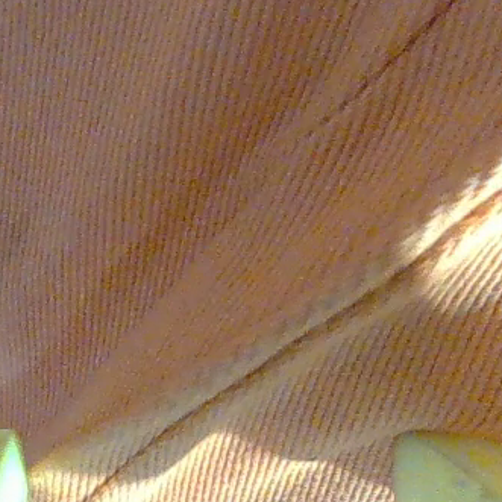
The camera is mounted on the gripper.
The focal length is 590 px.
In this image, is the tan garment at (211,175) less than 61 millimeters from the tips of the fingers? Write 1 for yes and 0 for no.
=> 1
